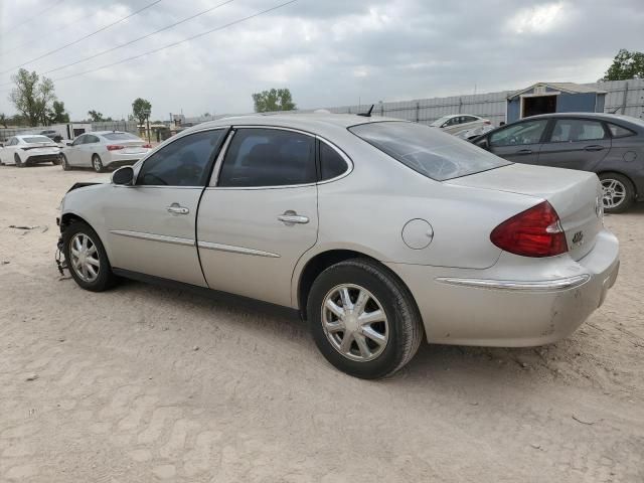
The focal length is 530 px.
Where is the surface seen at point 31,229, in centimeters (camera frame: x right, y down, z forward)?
(-458, -18, 843)

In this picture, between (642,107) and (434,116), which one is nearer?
(642,107)

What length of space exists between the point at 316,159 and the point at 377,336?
1172 millimetres

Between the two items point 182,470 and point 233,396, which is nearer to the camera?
point 182,470

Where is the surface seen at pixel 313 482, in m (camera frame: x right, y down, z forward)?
(-0.04, 1.09, 2.42)

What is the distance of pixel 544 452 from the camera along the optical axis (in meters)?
2.58

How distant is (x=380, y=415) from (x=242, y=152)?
2.01 m

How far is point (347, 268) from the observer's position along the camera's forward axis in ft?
10.3

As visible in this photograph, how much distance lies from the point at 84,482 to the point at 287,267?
1611 mm

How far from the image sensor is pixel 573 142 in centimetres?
816

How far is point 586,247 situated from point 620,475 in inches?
49.6

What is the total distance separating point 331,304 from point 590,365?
66.7 inches

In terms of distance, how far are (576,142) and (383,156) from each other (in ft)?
20.1

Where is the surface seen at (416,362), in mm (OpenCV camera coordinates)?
(623, 803, 3541)

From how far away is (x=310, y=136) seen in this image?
3492mm

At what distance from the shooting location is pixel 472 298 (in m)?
2.79

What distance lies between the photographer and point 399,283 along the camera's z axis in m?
3.02

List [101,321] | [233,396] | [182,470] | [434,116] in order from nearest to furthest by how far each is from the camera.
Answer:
[182,470], [233,396], [101,321], [434,116]

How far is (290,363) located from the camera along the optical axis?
3566 millimetres

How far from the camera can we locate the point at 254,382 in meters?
3.33

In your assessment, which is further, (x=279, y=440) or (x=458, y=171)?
(x=458, y=171)

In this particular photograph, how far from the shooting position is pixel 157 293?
499 cm

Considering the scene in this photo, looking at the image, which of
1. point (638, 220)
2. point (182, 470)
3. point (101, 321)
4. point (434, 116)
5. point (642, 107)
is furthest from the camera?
point (434, 116)
